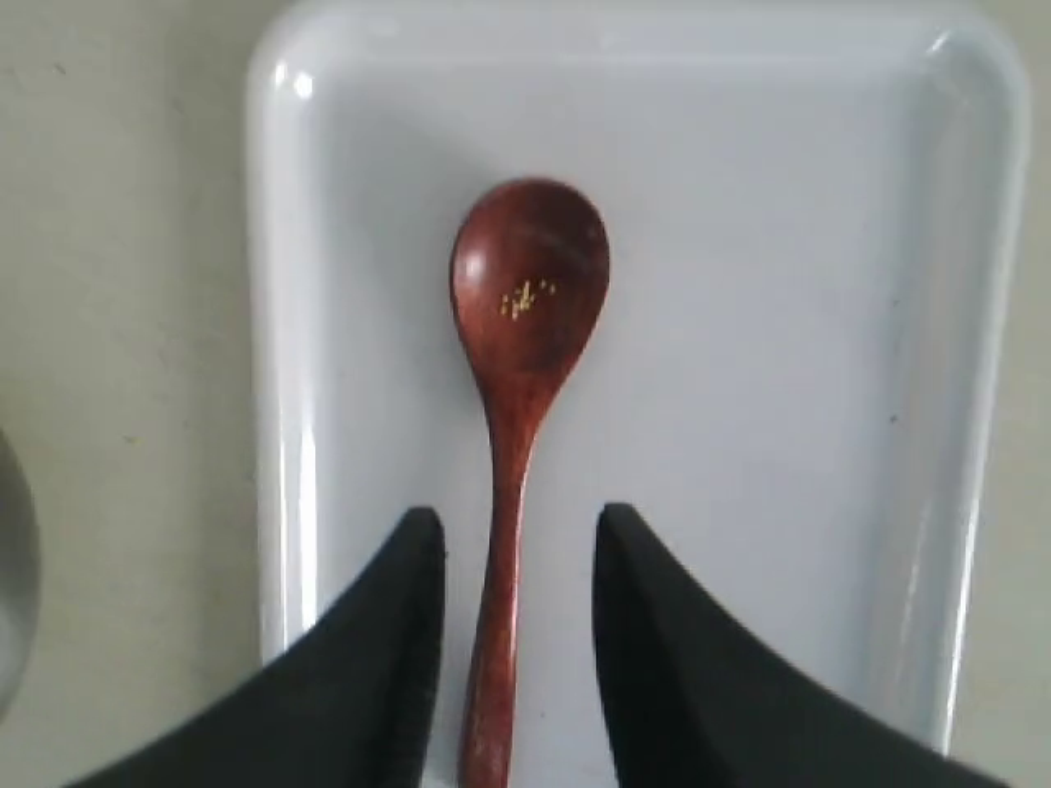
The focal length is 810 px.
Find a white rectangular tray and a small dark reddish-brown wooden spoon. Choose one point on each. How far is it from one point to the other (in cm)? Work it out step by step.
White rectangular tray: pixel (772, 412), depth ≈ 23.0 cm
Small dark reddish-brown wooden spoon: pixel (523, 329), depth ≈ 21.0 cm
Difference in the image plane ≈ 7.5 cm
Depth difference = 23.0 - 21.0 = 2.0 cm
Total distance = √(difference in the image plane² + depth difference²) = √(7.5² + 2.0²) = 7.8 cm
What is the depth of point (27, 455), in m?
0.235
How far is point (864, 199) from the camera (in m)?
0.219
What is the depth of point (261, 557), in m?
0.236
